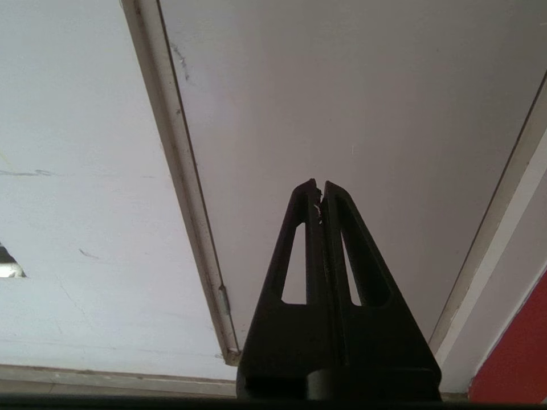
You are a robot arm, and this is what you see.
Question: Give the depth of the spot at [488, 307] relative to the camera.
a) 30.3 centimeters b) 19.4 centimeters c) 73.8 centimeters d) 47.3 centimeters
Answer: c) 73.8 centimeters

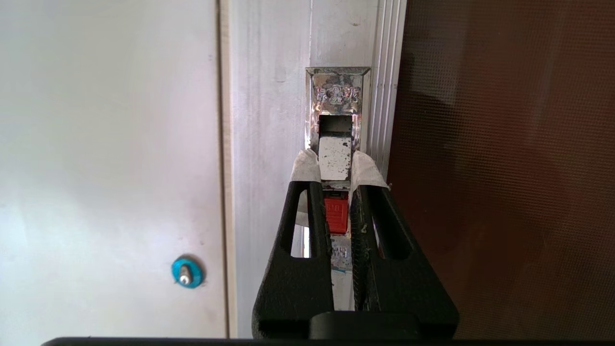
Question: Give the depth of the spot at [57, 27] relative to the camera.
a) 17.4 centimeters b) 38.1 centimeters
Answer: b) 38.1 centimeters

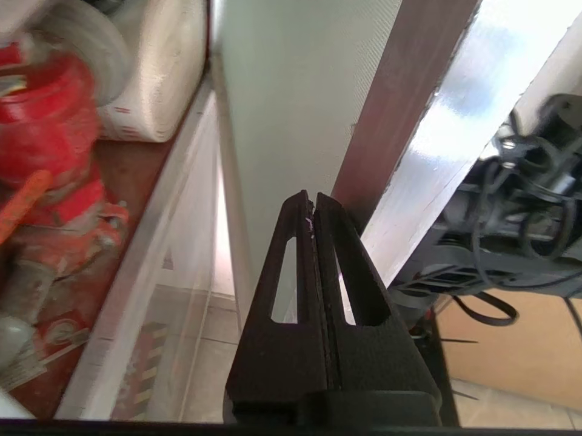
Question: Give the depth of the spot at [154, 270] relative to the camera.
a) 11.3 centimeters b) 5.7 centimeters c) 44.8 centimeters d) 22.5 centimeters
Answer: c) 44.8 centimeters

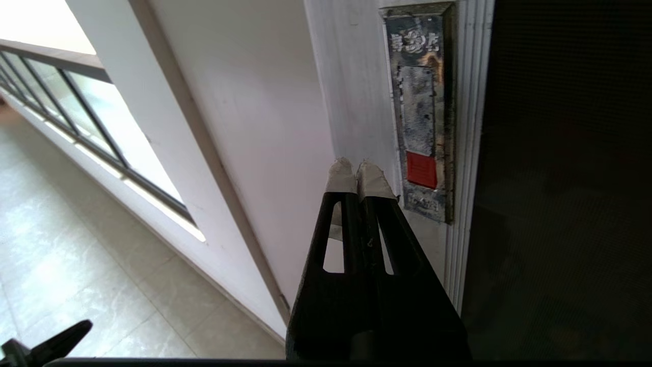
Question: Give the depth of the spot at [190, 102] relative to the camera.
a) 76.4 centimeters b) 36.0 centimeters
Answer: a) 76.4 centimeters

